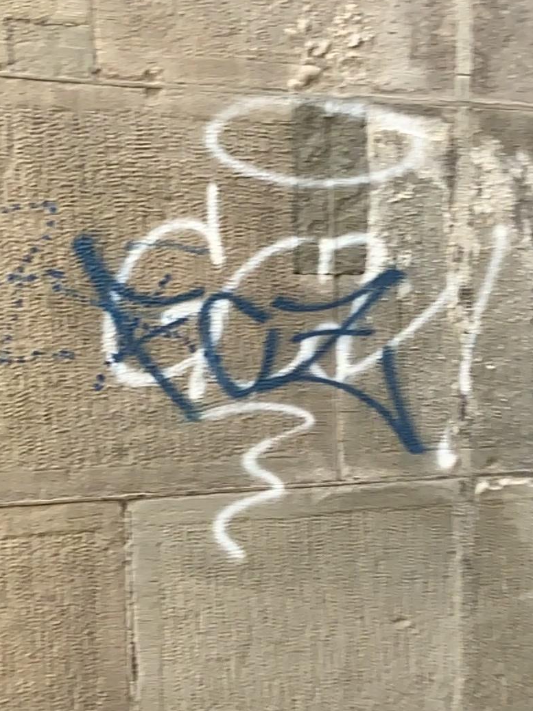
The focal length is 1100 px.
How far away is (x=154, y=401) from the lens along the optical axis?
2.41 m

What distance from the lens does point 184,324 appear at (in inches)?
95.9

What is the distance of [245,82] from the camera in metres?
2.49

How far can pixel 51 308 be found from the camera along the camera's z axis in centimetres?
234

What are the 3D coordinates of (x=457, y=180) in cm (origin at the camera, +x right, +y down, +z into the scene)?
(46, -42, 266)

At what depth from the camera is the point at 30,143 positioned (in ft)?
7.66

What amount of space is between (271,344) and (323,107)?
1.82 feet

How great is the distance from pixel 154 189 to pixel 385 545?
38.7 inches

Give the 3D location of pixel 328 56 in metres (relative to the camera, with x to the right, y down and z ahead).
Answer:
(0.14, -0.68, 2.56)

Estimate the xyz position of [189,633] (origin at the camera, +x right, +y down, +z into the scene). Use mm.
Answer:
(-173, 622, 2439)

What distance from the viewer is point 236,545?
2.47 meters

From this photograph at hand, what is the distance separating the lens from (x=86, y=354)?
237 centimetres

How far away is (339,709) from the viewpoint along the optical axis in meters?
2.56

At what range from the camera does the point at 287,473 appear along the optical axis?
251 centimetres
